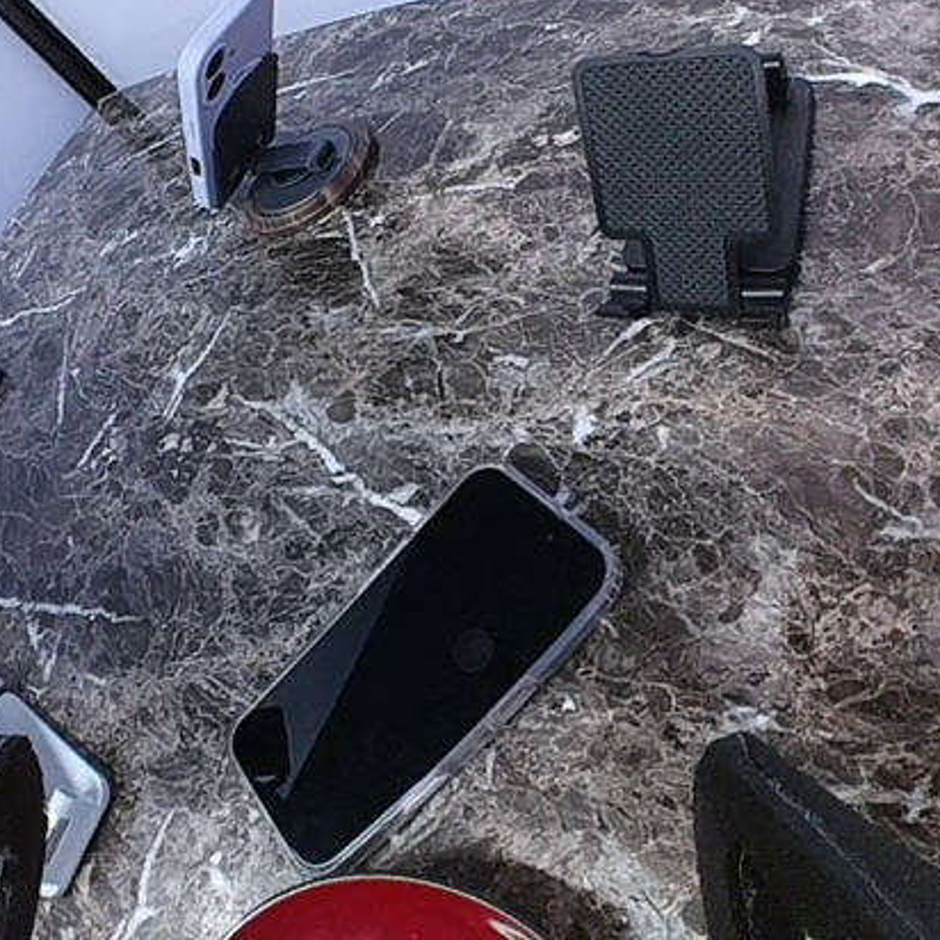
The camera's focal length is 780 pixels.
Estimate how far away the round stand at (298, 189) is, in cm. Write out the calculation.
Real size ~ 9.1 cm
Edge pixels: (251, 227), (370, 134)
Size in pixels = sqrt((370 - 251)**2 + (227 - 134)**2) = 151 px
Depth = focal length * real size / size in pixels = 780 * 9.1 / 151 = 47.0 cm
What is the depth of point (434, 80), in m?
0.457
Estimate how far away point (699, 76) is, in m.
0.224
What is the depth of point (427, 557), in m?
0.270
